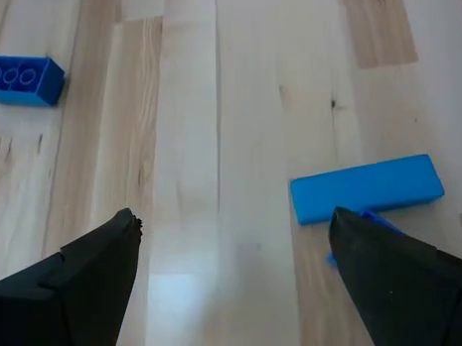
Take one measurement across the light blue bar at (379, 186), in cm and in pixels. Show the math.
True span ≈ 7.7 cm
Opposite edges: (293, 203), (437, 175)
Span in pixels = √((437 - 293)² + (203 - 175)²) = 147 px
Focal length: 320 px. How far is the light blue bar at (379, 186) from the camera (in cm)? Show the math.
Distance from the camera = focal length · true span / span in pixels = 320 · 7.7 / 147 = 16.8 cm
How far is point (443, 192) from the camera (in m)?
0.166
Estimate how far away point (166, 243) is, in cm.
20.1
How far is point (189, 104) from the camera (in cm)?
23.1
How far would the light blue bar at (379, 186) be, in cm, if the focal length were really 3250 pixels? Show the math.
Distance from the camera = focal length · true span / span in pixels = 3250 · 7.7 / 147 = 170.2 cm
